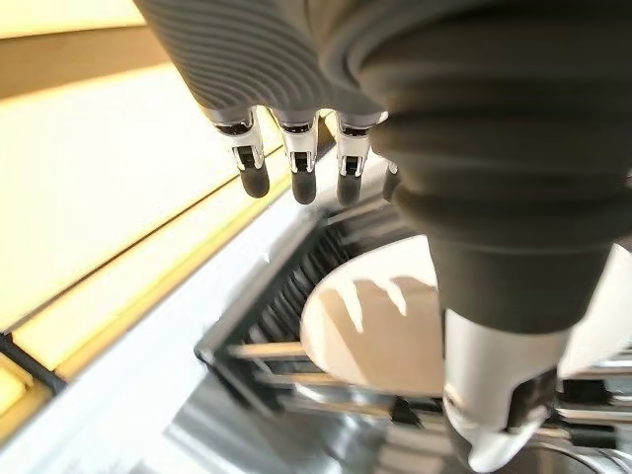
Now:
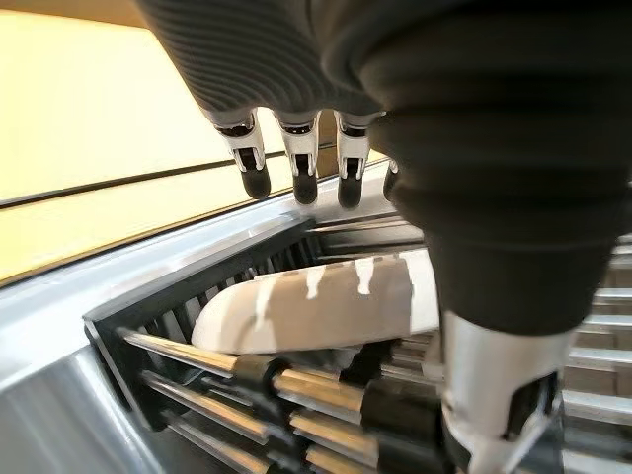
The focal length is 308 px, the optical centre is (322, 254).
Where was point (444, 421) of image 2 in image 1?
on the gripper
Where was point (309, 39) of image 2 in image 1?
on the gripper
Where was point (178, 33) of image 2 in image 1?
on the gripper
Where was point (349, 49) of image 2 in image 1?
on the gripper
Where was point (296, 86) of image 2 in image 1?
on the gripper
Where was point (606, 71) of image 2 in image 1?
on the gripper
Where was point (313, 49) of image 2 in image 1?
on the gripper
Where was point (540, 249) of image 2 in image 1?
on the gripper
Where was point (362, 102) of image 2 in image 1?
on the gripper
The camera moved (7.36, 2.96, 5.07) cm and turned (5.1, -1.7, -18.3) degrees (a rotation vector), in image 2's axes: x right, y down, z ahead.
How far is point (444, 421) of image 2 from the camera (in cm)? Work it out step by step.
Same point in image 1: it moves with the camera, so can't triangulate
Depth by eye ≈ 7.9 cm
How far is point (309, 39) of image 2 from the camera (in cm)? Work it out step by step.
Same point in image 1: it moves with the camera, so can't triangulate
Depth by eye ≈ 6.3 cm
